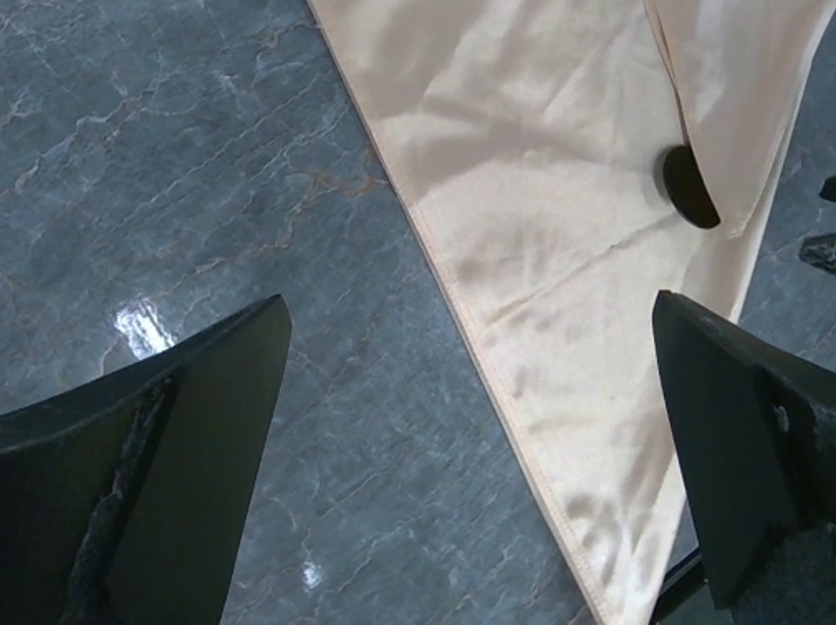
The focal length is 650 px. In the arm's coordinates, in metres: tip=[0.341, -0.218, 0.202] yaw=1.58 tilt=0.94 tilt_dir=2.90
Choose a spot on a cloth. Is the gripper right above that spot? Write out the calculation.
Cloth: at (550, 9)
Going straight down, the gripper lands at: (356, 273)
Gap right in the image ≈ 0.107 m
Gap up in the image ≈ 0.145 m
Image right, in the arm's axes = (cos(yaw), sin(yaw)) = (cos(1.58), sin(1.58)) = (-0.009, 1.000)
Image up, in the arm's axes = (-sin(yaw), cos(yaw)) = (-1.000, -0.009)
Move = gap right · image right + gap up · image up = 0.107 · (-0.009, 1.000) + 0.145 · (-1.000, -0.009) = (-0.146, 0.106) m
Goal = tip + move = (0.341, -0.218) + (-0.146, 0.106) = (0.195, -0.112) m
Length of the move = √((-0.146)² + 0.106²) = 0.180 m
Lined up (within 0.02 m)? 0.180 ≥ 0.02, so no
